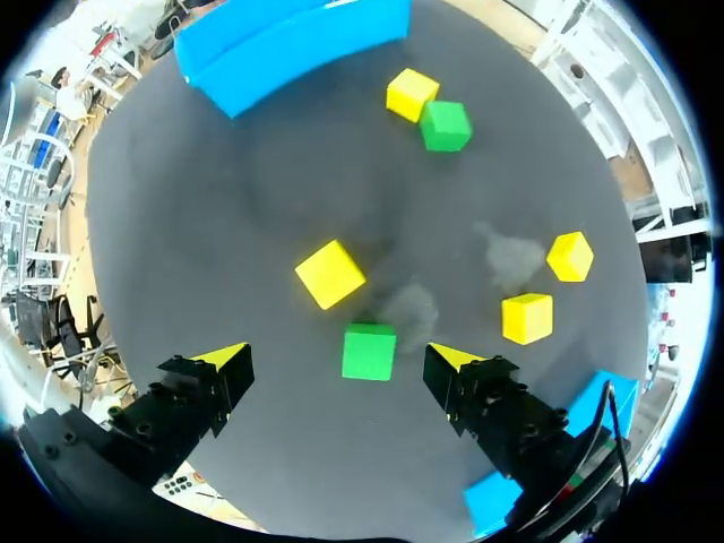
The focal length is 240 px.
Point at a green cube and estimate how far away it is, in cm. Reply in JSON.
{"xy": [368, 356], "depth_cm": 13.2}
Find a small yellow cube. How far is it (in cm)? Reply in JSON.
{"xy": [526, 311], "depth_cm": 12.4}
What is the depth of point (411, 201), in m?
0.16
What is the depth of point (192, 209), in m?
0.18
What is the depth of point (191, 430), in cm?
4.7
